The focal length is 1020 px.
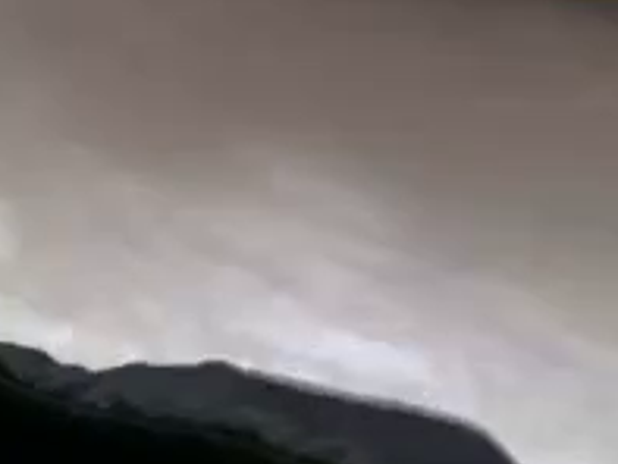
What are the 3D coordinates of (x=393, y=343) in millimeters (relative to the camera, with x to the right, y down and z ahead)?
(27, 36, 319)

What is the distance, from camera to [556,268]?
1.067 feet

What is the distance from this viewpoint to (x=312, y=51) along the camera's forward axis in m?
0.381

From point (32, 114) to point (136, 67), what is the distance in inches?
1.64

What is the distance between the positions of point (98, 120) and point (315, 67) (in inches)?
3.17

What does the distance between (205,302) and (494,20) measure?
14.8 centimetres

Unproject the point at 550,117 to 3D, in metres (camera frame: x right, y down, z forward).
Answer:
(0.083, -0.038, 0.354)

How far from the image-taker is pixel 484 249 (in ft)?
1.087

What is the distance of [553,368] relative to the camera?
0.308 metres

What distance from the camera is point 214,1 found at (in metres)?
0.398

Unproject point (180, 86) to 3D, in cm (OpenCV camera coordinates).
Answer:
(-4.7, -5.2, 38.0)

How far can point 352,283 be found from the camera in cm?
33.1

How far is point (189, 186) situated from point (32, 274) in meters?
0.061

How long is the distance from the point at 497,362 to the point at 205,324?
0.308 feet

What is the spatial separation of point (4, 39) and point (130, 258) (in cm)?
11.5

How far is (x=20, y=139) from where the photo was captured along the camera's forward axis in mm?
376

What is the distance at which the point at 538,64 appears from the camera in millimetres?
366

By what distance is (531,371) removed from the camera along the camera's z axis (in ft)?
1.012
